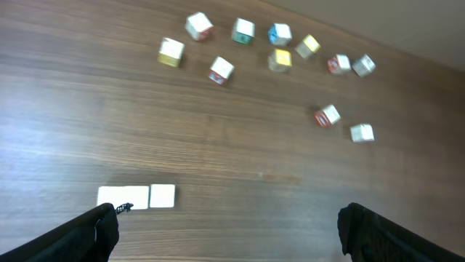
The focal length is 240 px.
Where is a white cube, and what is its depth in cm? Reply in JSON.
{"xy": [360, 130], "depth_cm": 48.6}
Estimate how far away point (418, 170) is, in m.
0.559
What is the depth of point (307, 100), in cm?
48.9
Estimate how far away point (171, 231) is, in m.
0.341
